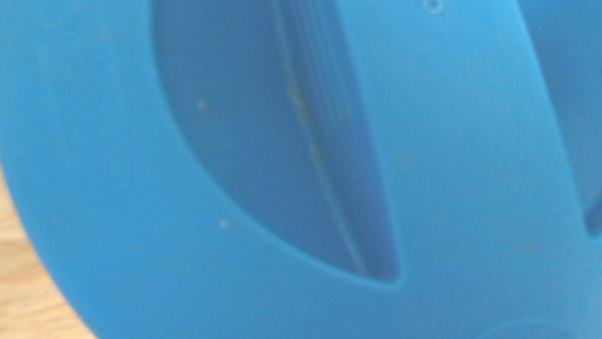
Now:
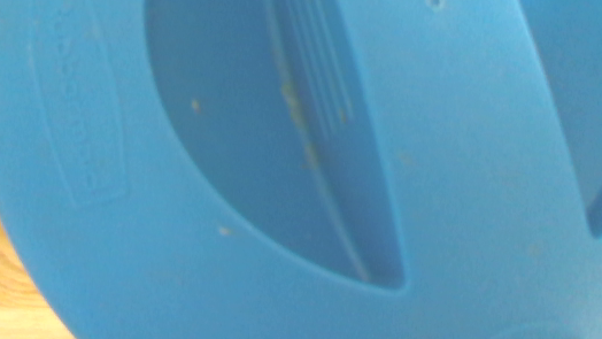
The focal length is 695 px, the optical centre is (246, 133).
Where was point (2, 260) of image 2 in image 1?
out of view
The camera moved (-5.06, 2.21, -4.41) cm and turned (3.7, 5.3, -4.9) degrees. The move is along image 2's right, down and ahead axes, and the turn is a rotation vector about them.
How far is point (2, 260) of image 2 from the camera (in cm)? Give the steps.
In image 1: out of view, so can't triangulate
Estimated depth ≈ 35.9 cm
